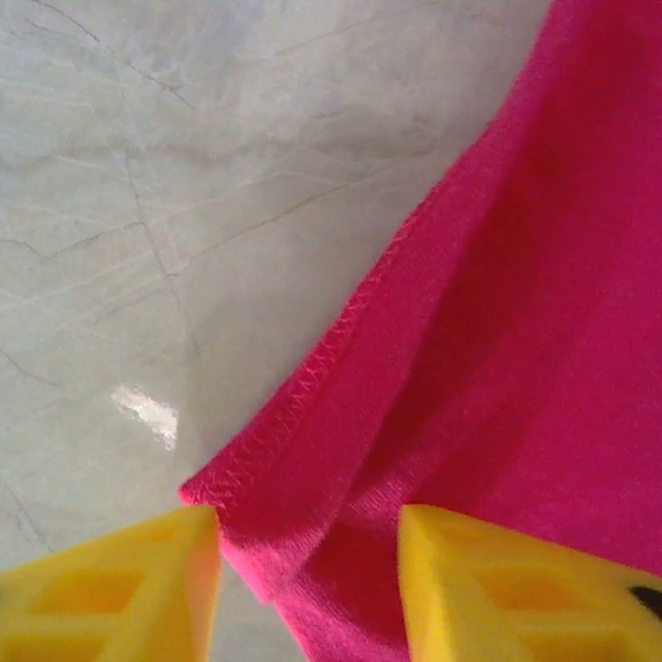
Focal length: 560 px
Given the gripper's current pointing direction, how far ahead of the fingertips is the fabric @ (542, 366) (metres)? Approximately 0.015 m
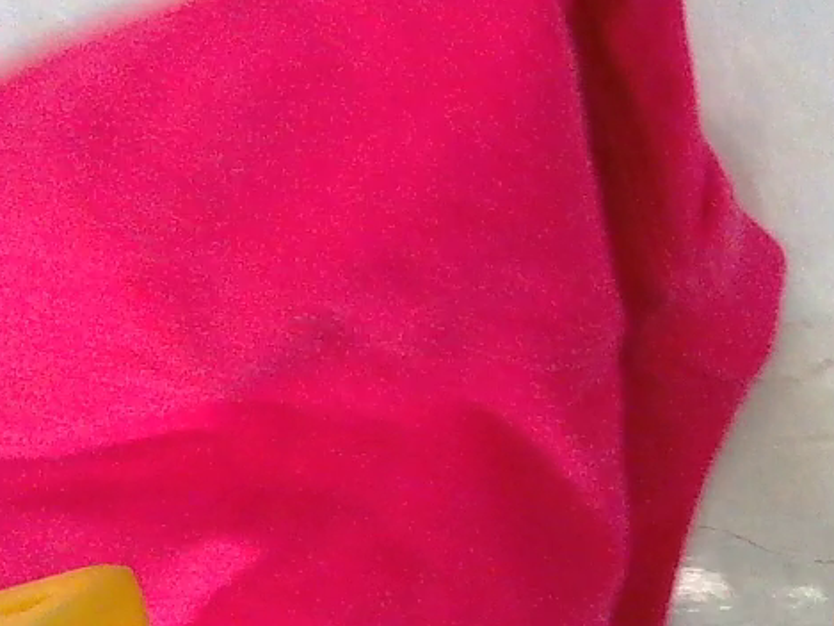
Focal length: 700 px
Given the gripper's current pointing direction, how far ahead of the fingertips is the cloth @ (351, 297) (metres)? Approximately 0.046 m
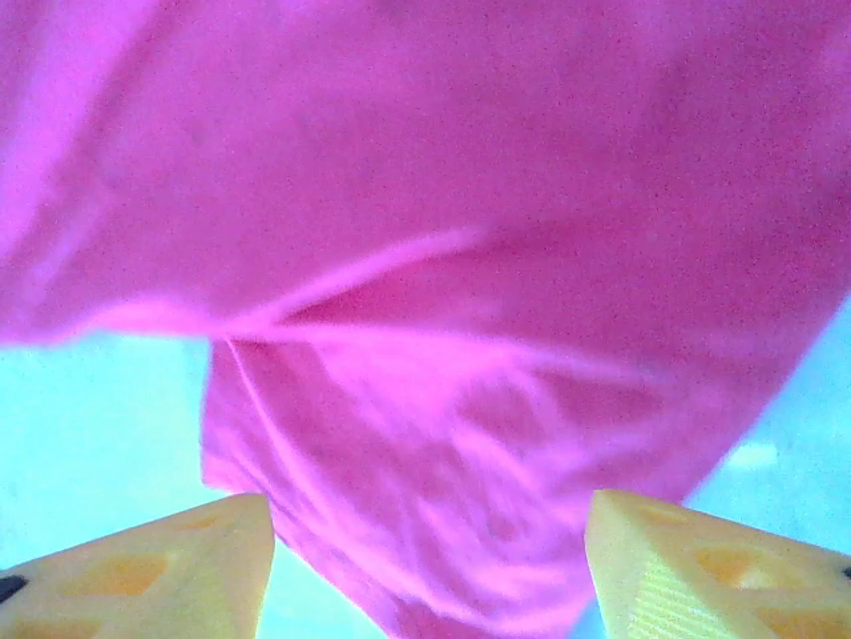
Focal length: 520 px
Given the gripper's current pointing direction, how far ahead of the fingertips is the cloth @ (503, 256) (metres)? Approximately 0.090 m
